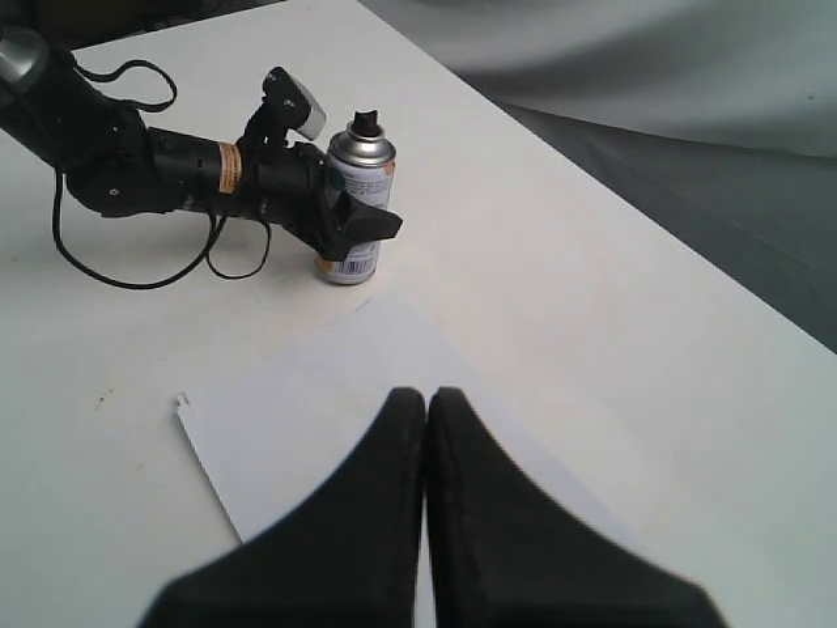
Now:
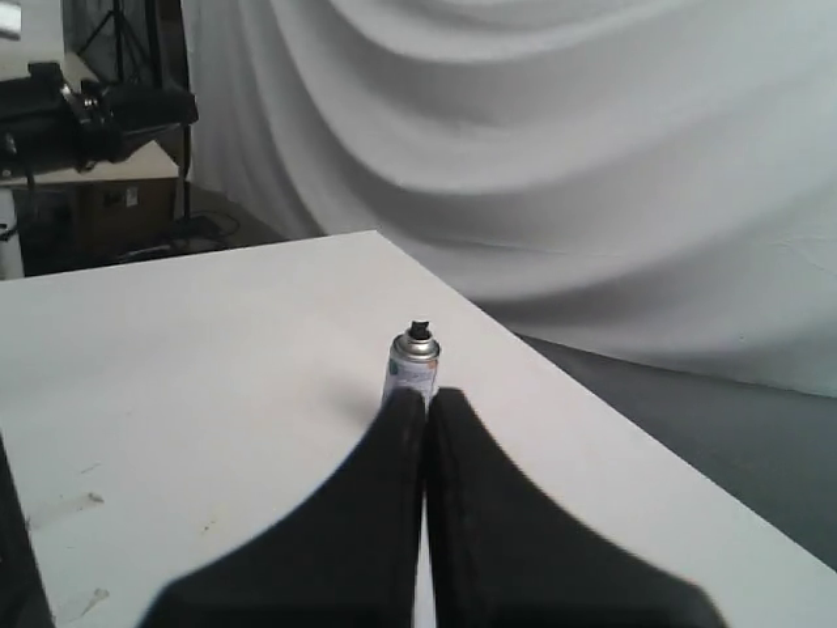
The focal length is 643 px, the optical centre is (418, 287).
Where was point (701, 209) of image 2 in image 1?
out of view
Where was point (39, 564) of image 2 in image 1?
out of view
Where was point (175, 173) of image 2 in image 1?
out of view
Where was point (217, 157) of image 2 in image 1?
out of view
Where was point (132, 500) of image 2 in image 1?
[16, 372]
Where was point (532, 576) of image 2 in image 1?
on the gripper
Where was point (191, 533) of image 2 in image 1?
[86, 409]
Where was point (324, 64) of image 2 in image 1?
out of view
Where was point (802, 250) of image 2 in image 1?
out of view
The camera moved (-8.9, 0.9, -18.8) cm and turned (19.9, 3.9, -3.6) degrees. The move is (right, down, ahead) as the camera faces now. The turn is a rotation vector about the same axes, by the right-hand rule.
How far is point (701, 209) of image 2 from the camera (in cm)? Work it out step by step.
Same point in image 1: out of view, so can't triangulate
Estimated depth ≈ 100.2 cm
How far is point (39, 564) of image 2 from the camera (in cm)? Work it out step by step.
Same point in image 1: out of view, so can't triangulate
Estimated depth ≈ 57.3 cm
